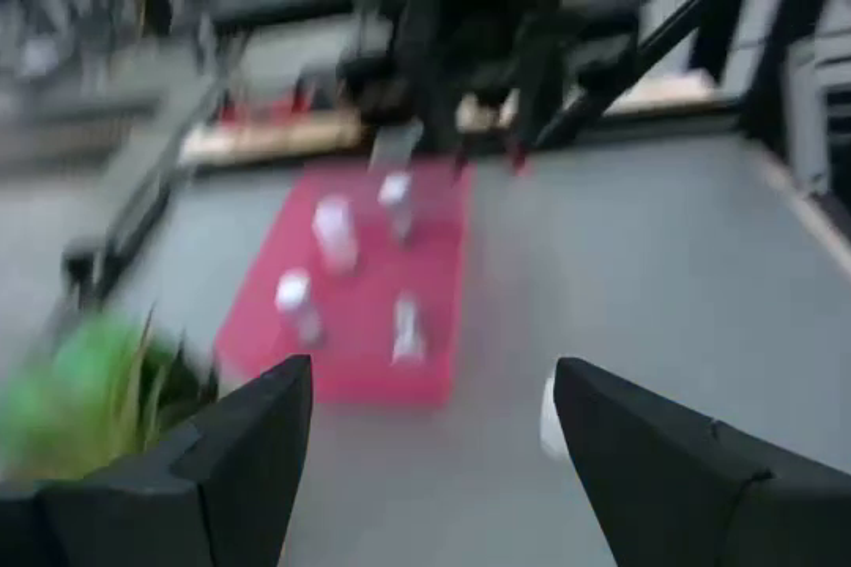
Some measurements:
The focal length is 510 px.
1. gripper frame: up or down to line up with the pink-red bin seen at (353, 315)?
down
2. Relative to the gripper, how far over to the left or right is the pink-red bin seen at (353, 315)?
left 0.045 meters
